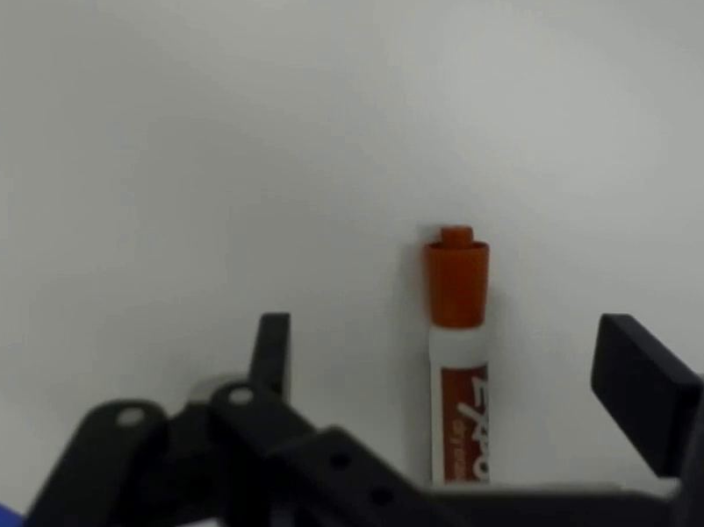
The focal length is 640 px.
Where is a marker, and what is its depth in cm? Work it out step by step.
Location: (455, 254)
Edge pixels: (430, 355), (487, 354)
Size in the image = √((487 − 430)² + (355 − 354)²) = 57 px
Physical size ≈ 1.7 cm
Distance = focal length × physical size / size in the image = 640 × 1.7 / 57 = 19.1 cm
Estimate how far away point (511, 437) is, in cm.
20.2
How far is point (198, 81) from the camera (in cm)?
17.6
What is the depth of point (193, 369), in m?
0.19
